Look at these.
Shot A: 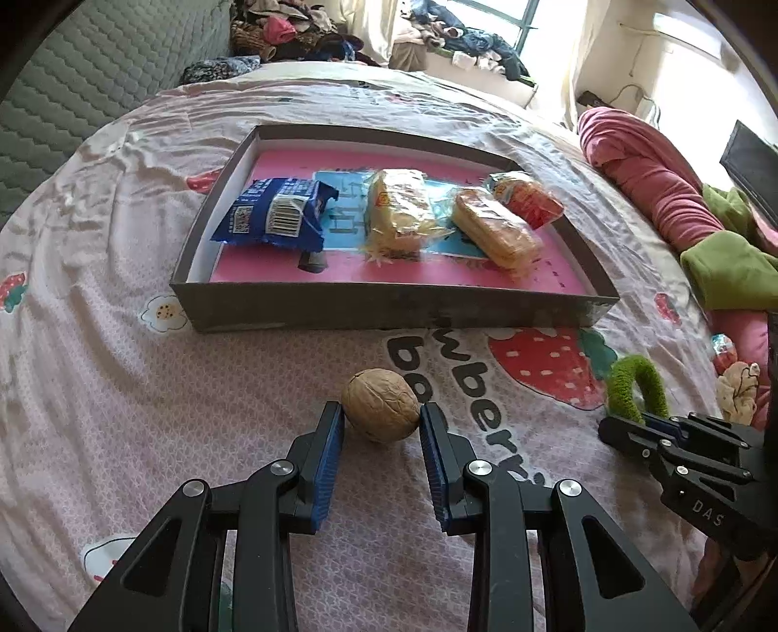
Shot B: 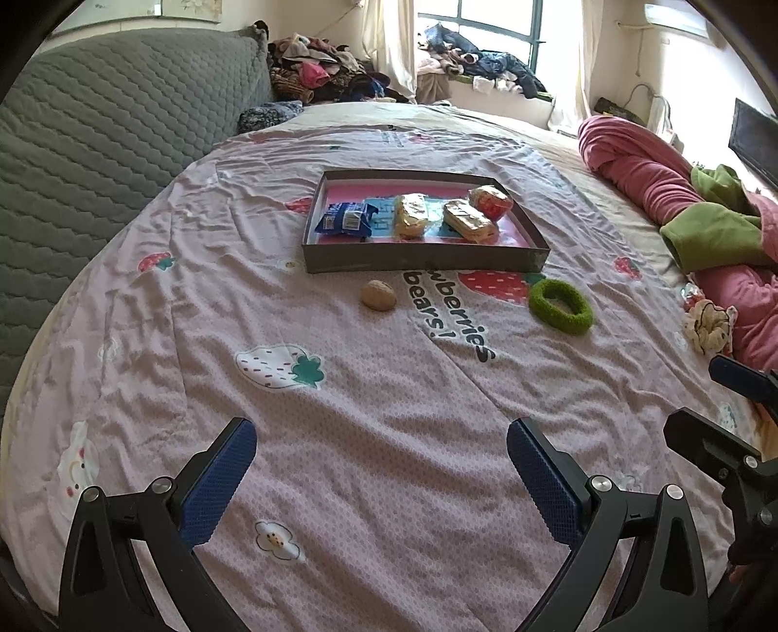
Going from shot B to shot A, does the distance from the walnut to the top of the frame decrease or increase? increase
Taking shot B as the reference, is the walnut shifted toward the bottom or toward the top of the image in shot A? toward the bottom
